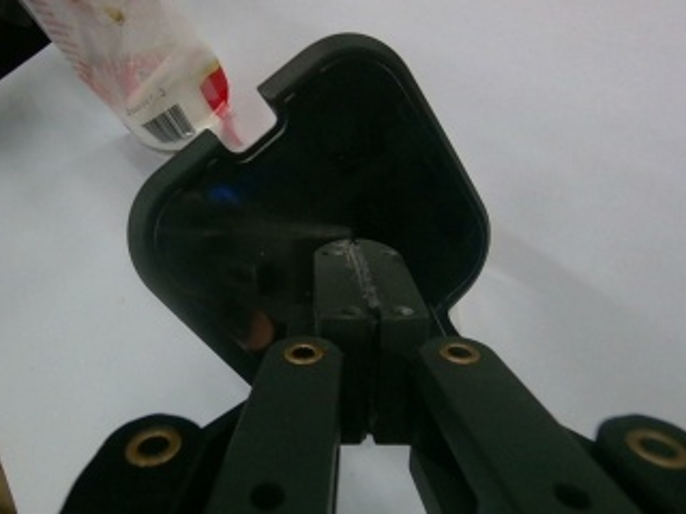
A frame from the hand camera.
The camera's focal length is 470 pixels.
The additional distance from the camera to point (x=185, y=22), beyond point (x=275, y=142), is 0.129 m.
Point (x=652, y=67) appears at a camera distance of 0.251 m.
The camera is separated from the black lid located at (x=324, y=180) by 0.117 m.
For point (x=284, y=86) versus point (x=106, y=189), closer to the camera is point (x=284, y=86).
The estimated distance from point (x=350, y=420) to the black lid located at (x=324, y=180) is 0.059 m.
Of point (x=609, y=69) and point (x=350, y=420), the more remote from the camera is point (x=609, y=69).
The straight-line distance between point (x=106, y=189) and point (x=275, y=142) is 0.263 m.
